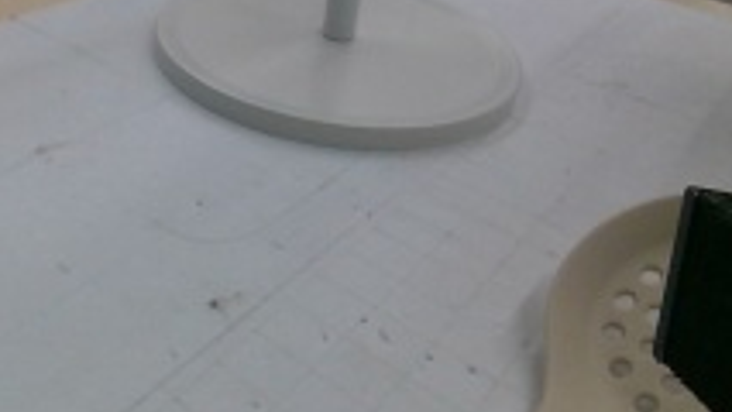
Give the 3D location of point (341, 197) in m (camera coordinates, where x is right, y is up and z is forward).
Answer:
(-0.012, 0.004, 0.332)

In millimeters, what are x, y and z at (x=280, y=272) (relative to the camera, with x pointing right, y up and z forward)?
(-33, -25, 285)

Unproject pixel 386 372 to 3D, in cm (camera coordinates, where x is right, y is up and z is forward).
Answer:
(0.6, -5.5, 25.7)

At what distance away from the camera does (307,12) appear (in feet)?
1.51

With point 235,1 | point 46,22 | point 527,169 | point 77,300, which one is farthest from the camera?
point 235,1

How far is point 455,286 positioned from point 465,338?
27 mm

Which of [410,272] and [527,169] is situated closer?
[410,272]

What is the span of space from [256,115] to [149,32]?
12.0 cm

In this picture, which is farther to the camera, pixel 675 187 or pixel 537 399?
pixel 675 187

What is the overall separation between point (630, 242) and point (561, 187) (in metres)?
0.09

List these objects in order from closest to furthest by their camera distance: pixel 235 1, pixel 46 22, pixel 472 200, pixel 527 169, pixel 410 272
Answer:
pixel 410 272
pixel 472 200
pixel 527 169
pixel 46 22
pixel 235 1

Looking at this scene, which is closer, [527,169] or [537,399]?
[537,399]

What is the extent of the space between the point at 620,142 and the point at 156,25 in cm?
26.8

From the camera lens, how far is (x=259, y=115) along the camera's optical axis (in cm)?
35.9

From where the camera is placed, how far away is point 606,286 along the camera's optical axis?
11.20 inches

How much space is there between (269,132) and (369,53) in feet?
0.32

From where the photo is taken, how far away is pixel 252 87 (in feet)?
1.22

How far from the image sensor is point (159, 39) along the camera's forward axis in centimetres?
39.7

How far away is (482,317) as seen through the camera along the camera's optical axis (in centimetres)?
28.9

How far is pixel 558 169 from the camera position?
38.3 cm

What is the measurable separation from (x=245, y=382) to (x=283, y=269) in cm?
5.7

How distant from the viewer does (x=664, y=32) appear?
567 millimetres

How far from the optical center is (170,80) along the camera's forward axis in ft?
1.27
